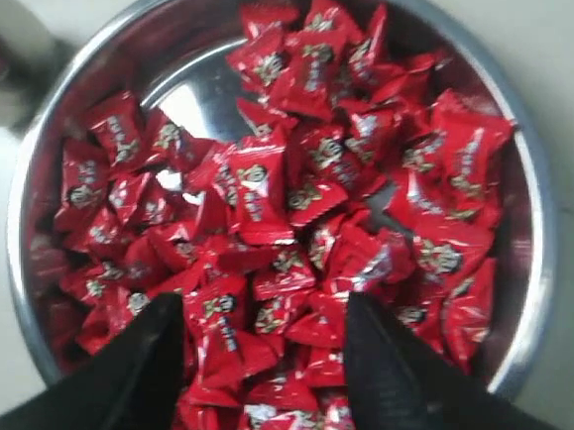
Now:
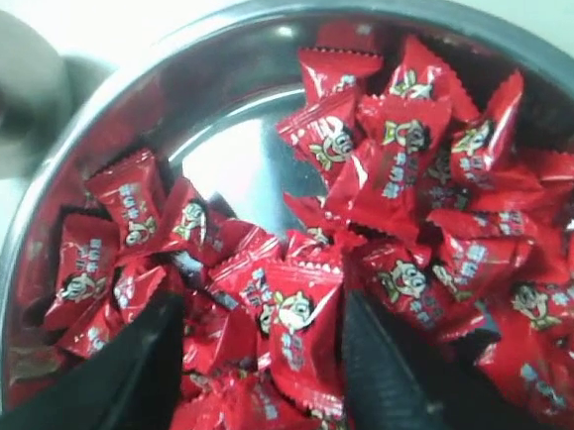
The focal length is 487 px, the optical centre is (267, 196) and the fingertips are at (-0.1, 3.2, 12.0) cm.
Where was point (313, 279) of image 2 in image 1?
[264, 154]
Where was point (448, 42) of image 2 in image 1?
out of view
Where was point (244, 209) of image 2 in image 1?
[206, 131]
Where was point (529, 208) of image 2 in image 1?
[400, 89]
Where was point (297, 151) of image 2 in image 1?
[244, 75]
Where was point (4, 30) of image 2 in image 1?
[6, 3]
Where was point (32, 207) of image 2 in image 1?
[38, 135]
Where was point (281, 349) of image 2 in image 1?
[244, 205]
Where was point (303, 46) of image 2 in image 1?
[242, 3]
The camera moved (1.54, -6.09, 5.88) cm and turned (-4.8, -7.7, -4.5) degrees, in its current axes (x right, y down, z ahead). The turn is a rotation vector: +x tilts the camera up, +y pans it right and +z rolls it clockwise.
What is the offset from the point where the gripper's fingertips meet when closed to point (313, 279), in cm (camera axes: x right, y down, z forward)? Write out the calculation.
In image 1: (264, 154)
Lens distortion: small
Corrected for the turn = (264, 154) rotated by (4.8, 7.7, 4.5) degrees = (335, 114)
Parallax in y = 114 - 279 = -165 px
Pixels from centre = 114 - 196 = -82 px
Depth = (focal length × move down - pixels from centre × move ahead) / parallax = (487 × (-6.09) - (-82) × 5.88) / (-165) = (-2965.83 - (-482.16)) / (-165) = -2483.67 / (-165) = 15.1 cm
Right of the camera = (x - centre x) × depth / focal length = (313 - 267) × 15.1 / 487 = 1.4 cm
Down from the camera = (y - centre y) × depth / focal length = (279 - 196) × 15.1 / 487 = 2.6 cm
From the fingertips = (right, down, depth) - fingertips = (1.4, 2.6, 15.1) - (-0.1, 3.2, 12.0) = (1.5, -0.6, 3.1) cm
Would the fingertips close on that exact spot? no
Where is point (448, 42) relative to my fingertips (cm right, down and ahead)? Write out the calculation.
In image 1: out of view, so can't triangulate
Depth ≈ 14.3 cm
Right of the camera = (x - centre x) × depth / focal length = (448 - 267) × 14.3 / 487 = 5.3 cm
Down from the camera = (y - centre y) × depth / focal length = (42 - 196) × 14.3 / 487 = -4.5 cm
From the fingertips = (right, down, depth) - fingertips = (5.3, -4.5, 14.3) - (-0.1, 3.2, 12.0) = (5.4, -7.7, 2.3) cm
Would the fingertips close on that exact spot? no
